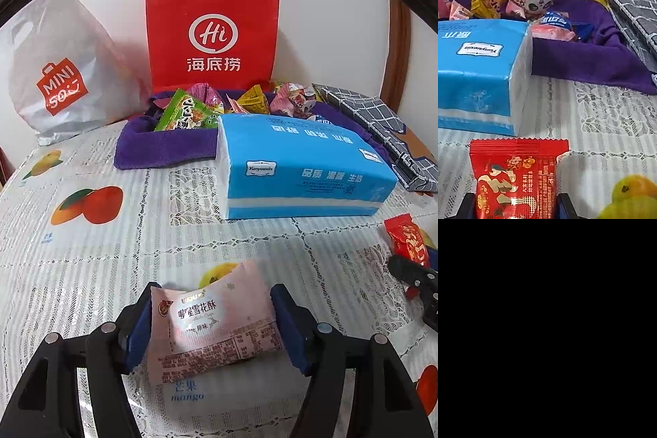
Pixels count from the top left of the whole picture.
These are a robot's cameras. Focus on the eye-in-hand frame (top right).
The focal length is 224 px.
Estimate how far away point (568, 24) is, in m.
0.230
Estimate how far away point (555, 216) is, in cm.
10.7
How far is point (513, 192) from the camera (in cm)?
10.6
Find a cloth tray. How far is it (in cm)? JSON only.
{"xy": [585, 59], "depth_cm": 18.7}
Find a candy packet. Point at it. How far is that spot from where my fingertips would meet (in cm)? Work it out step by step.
Where the fingertips would meet: pixel (518, 204), depth ≈ 12.9 cm
Candy packet: pixel (516, 204), depth ≈ 10.4 cm
Ahead = object depth - fingertip depth = 10.4 - 12.9 = -2.5 cm
Right of the fingertips ≈ -0.1 cm
Down from the fingertips ≈ -0.7 cm
Total distance = √(ahead² + right² + down²) = √((-2.5)² + (-0.1)² + (-0.7)²) = 2.6 cm
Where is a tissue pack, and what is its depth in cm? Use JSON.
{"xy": [439, 77], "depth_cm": 12.4}
